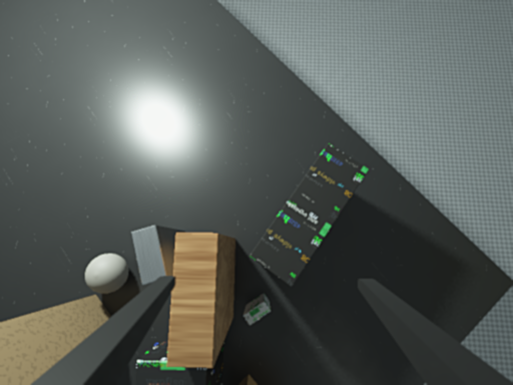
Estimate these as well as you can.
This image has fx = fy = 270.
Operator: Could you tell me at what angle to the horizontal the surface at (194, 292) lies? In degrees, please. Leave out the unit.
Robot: 0
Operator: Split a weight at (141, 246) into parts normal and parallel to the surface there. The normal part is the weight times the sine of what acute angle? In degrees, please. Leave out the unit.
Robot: 90
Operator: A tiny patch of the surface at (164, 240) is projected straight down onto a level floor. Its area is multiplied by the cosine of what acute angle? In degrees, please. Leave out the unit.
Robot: 90
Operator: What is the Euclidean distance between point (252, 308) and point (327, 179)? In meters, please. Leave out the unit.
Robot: 0.195
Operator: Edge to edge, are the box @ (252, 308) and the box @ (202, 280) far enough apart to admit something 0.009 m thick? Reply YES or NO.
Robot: YES.
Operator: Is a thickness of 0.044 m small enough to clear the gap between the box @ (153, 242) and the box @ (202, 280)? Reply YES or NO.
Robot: NO.
